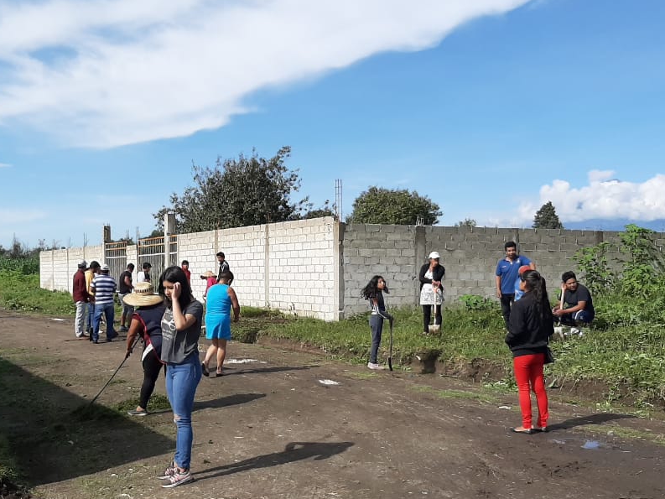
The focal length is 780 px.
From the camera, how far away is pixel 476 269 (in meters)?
20.2

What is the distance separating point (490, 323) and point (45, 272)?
113 feet

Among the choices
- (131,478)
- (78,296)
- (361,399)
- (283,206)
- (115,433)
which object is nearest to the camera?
(131,478)

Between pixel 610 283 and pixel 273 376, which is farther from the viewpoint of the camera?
pixel 610 283

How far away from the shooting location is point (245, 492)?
6.26 m

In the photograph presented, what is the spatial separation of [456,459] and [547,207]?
73.4 m

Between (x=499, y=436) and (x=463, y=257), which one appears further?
(x=463, y=257)

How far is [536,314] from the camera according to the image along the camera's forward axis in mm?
8307

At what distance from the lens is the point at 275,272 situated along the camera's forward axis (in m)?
21.1

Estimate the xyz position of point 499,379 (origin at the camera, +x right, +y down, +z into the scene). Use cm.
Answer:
(257, 202, 1218)

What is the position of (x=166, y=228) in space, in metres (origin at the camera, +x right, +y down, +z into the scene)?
(-5.86, -0.74, 27.28)

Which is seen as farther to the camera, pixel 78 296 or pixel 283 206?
pixel 283 206

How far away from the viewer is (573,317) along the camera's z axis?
13.1 meters

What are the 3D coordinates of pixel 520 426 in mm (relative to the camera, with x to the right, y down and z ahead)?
(2108, 1998, 8854)

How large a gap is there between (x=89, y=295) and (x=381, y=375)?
768 cm

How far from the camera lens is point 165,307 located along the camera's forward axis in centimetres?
768

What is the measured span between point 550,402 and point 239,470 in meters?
5.40

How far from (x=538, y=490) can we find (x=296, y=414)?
3536mm

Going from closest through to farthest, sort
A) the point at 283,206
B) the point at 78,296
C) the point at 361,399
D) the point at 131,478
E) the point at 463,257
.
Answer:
the point at 131,478, the point at 361,399, the point at 78,296, the point at 463,257, the point at 283,206

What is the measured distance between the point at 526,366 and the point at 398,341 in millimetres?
6336

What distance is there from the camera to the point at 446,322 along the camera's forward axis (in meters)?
16.5

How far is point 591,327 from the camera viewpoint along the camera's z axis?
14691mm

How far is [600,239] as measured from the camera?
2244 cm
